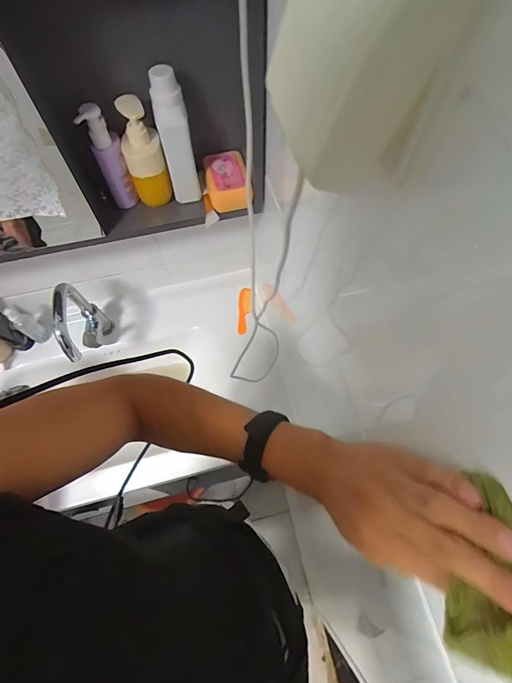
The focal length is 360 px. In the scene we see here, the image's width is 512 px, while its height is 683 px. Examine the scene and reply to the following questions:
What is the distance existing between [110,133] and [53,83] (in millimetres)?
155

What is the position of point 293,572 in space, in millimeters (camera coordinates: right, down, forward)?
(148, 916, 1415)

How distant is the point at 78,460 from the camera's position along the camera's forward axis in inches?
12.28

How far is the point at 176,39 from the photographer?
0.44 meters

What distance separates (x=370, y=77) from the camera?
15.1 cm

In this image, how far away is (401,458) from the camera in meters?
0.25

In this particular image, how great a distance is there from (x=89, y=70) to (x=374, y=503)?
650 mm

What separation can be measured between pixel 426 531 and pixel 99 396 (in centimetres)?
30.6

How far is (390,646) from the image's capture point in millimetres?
1236

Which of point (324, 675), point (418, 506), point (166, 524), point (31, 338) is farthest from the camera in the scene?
point (324, 675)

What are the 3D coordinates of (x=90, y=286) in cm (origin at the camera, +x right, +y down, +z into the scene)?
(-39.4, -13.1, 84.9)

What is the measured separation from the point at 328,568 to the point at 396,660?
1.092 ft

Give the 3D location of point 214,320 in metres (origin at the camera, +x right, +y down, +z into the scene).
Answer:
(-0.108, -0.055, 0.921)

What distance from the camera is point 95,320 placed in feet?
2.71

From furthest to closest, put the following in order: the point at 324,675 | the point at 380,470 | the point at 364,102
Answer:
the point at 324,675, the point at 380,470, the point at 364,102

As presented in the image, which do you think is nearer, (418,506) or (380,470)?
(418,506)

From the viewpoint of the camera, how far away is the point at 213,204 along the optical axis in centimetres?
60.1

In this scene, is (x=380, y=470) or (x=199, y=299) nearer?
(x=380, y=470)

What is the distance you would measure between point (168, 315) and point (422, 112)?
2.671ft

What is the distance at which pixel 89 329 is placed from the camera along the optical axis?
803 mm

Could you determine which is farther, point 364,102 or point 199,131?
point 199,131

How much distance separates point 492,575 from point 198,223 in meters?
0.59

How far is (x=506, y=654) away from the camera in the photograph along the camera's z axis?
167 mm
